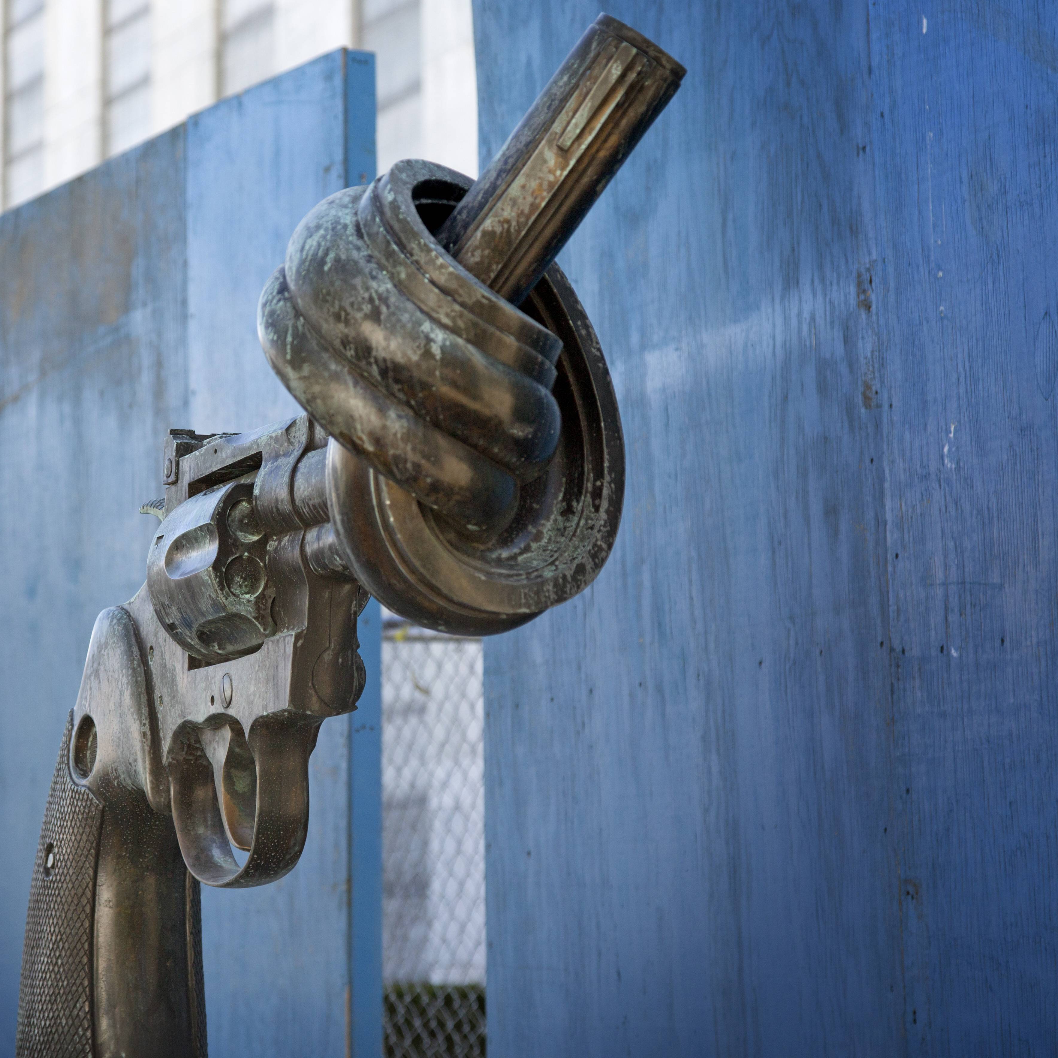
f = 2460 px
Query: Camera distance of the knotted gun barrel at pixel [469, 359]? A rough figure will do. Spell it out.
Result: Four hundred eighteen centimetres.
